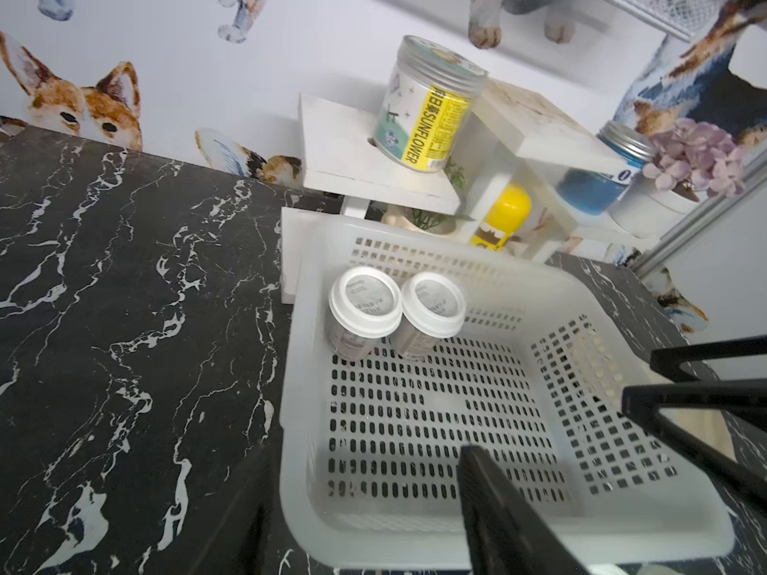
Prompt: In 3D, how far are the fingertips from the yellow-labelled jar at (508, 214), in mm? A rough figure will do.
Response: 404 millimetres

Prompt: distance from fingertips to the white slotted basket at (377, 420), in mm? A rough figure will do.
Response: 228 millimetres

Prompt: Give me the depth of the wide white printed lid at (365, 296). [mm] A rough figure will do.
Response: 308 millimetres

